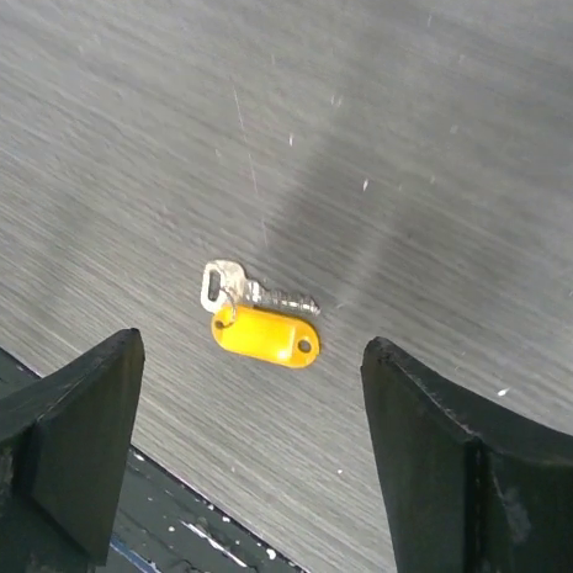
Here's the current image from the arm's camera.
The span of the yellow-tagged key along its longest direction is 0.050 m.
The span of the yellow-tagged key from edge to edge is 0.022 m.
